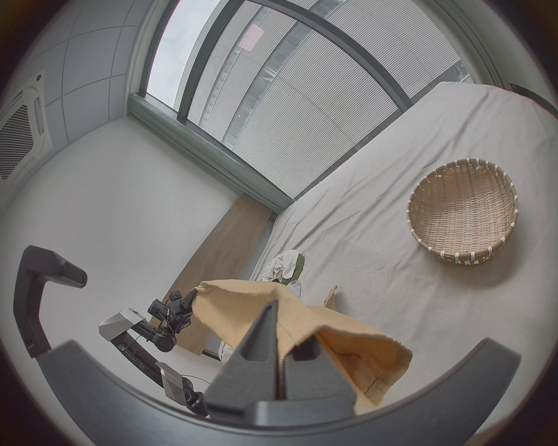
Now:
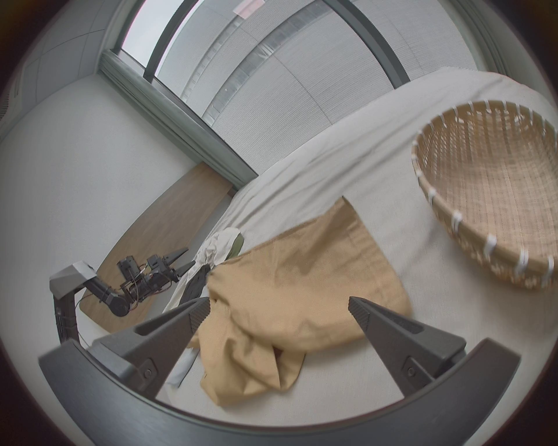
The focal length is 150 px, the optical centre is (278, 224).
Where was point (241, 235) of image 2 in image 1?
[301, 255]
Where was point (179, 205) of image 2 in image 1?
[232, 233]
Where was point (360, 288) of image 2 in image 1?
[389, 274]
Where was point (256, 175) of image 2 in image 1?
[292, 200]
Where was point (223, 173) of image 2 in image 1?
[263, 201]
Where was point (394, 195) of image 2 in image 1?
[402, 224]
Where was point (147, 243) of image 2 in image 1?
[210, 267]
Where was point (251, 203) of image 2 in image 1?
[299, 228]
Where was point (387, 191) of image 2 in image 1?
[399, 221]
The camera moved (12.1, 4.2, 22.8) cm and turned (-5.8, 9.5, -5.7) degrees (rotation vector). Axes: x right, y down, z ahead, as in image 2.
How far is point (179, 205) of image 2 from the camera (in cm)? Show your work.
Same point in image 1: (232, 233)
Lens distortion: too large to triangulate
Estimated depth ≈ 101.3 cm
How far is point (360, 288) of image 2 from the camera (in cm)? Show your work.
Same point in image 1: (389, 274)
Lens distortion: too large to triangulate
Estimated depth ≈ 16.9 cm
